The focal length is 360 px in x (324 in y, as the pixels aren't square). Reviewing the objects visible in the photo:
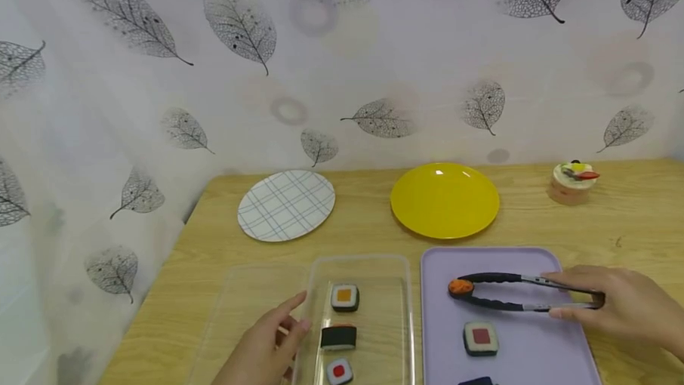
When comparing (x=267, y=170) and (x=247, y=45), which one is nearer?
(x=247, y=45)

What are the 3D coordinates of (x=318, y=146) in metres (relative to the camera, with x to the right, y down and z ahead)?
(-0.048, -0.105, 0.736)

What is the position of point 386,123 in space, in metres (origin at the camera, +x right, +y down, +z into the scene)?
(0.085, -0.148, 0.670)

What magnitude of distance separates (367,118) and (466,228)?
287mm

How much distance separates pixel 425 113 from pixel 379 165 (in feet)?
0.550

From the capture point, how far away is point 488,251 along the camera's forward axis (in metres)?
0.588

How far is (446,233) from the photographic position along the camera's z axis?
0.623 meters

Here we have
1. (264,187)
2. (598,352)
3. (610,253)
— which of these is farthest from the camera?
(264,187)

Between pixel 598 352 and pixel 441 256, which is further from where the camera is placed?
pixel 441 256

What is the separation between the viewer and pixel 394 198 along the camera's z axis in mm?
672

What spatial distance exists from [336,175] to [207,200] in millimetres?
284

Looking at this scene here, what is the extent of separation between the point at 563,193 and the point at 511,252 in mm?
167

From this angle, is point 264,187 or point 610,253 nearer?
point 610,253

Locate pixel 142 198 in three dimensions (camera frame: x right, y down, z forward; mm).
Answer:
(-340, 10, 644)

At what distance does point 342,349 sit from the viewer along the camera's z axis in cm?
52.9

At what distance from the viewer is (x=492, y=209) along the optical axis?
621 millimetres

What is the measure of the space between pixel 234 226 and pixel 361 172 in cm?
28.2

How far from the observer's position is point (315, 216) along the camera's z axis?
0.712 metres

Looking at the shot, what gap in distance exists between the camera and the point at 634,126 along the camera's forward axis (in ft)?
1.978

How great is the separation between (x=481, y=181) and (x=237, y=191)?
50.6 centimetres

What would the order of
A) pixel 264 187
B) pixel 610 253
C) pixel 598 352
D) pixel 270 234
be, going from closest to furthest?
pixel 598 352 < pixel 610 253 < pixel 270 234 < pixel 264 187

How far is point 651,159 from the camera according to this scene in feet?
2.113

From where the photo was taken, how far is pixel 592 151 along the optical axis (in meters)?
0.654
